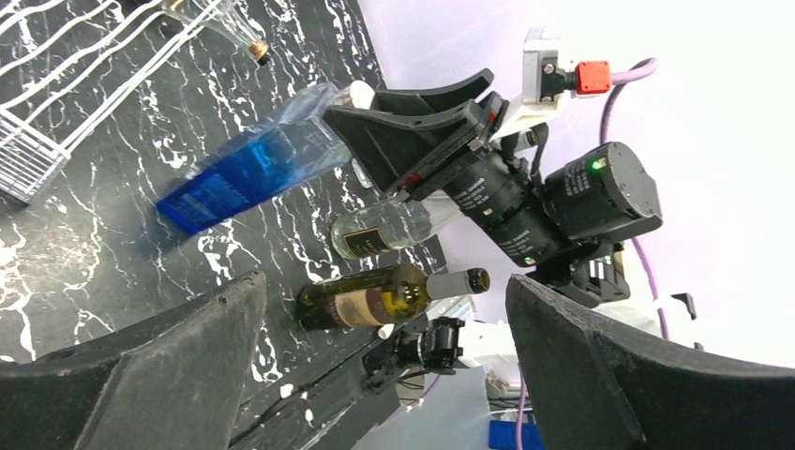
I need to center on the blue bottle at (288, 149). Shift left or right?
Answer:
Left, no doubt.
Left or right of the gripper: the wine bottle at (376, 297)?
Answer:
Confirmed: left.
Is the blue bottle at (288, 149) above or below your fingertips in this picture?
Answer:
In the picture, the blue bottle at (288, 149) is above the fingertips.
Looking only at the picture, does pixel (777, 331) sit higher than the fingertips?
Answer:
No.
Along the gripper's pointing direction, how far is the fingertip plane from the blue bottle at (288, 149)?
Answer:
18.8cm more.
